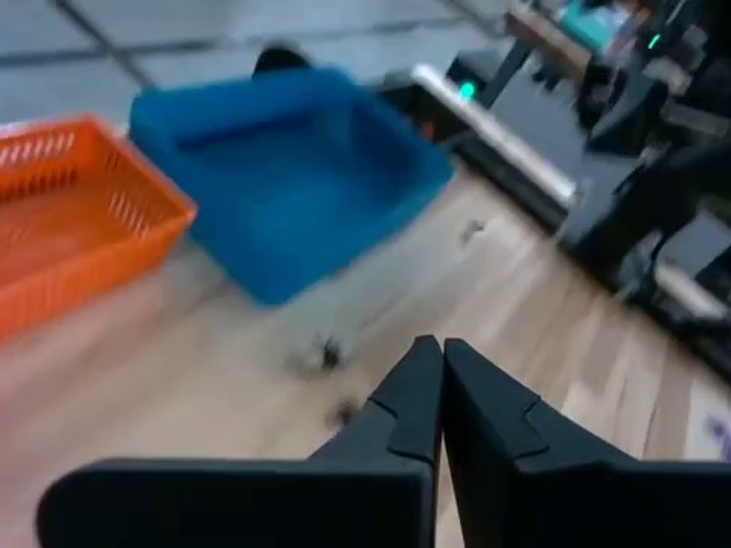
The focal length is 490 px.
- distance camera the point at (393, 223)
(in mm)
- 455 mm
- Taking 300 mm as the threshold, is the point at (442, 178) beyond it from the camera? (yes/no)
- Yes
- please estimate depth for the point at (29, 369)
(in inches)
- 11.4 in
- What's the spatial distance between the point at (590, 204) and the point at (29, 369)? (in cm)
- 64.6 cm
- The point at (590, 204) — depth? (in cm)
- 66.6 cm
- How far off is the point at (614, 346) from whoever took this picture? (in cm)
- 53.5 cm
